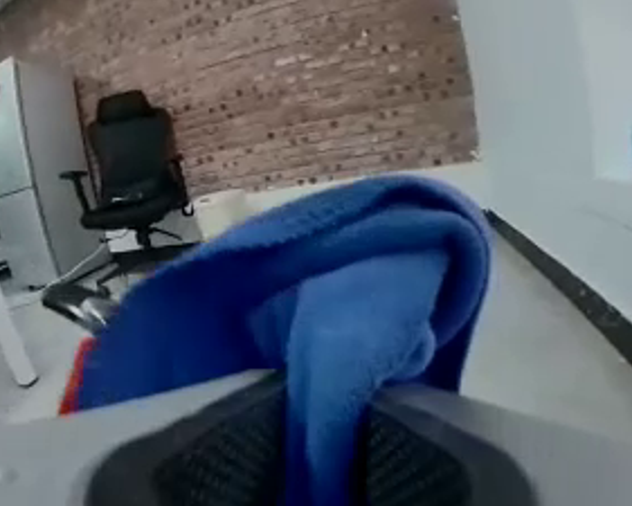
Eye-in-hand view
Q1. Tell me the distance between the cloth at [327, 372] and the spot at [628, 124]. A rough figure will do. (Use 'none' if it's out of view.)
A1. About 94 cm.

